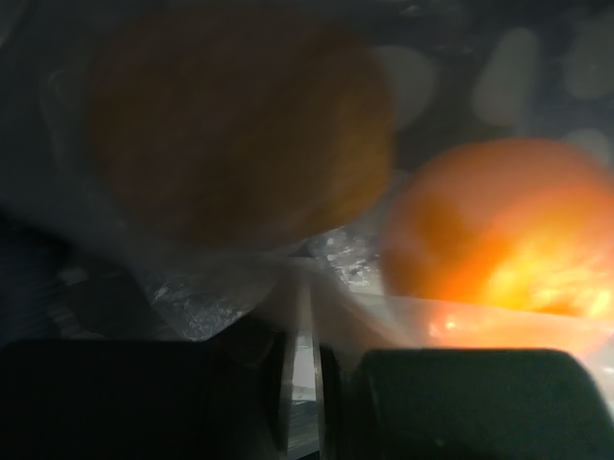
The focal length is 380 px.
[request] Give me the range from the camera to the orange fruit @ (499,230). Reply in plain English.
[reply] I'd say 0.110 meters.
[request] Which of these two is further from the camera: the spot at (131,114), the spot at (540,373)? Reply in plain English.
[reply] The spot at (131,114) is the more distant one.
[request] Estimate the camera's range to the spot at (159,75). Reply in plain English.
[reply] That's 0.106 meters.
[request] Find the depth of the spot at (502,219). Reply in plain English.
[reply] That's 0.110 meters.
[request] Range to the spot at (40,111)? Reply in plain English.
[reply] It's roughly 0.101 meters from the lens.
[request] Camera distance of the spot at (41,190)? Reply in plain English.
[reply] Its depth is about 0.110 meters.
